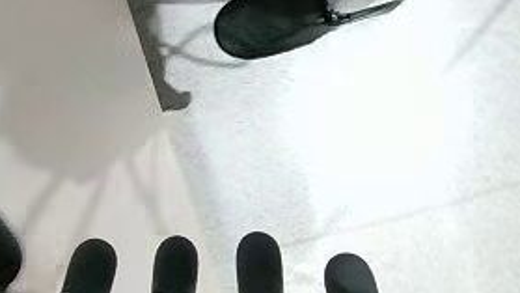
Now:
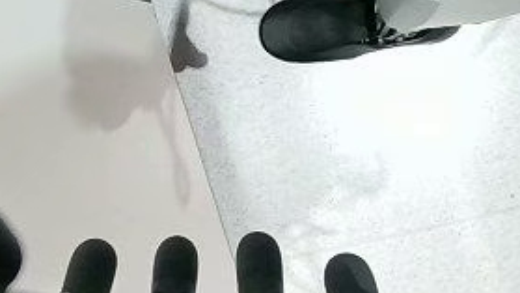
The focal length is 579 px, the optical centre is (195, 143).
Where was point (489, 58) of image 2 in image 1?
[459, 40]
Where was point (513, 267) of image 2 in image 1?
[493, 252]
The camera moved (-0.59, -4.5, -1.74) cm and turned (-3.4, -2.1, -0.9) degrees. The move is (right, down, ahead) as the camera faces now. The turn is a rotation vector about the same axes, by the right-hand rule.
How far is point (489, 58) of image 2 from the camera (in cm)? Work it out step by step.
Same point in image 1: (459, 40)
Lens distortion: too large to triangulate
Estimated depth ≈ 55.5 cm
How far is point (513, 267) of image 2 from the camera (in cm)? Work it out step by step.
Same point in image 1: (493, 252)
Lens distortion: too large to triangulate
Estimated depth ≈ 58.3 cm
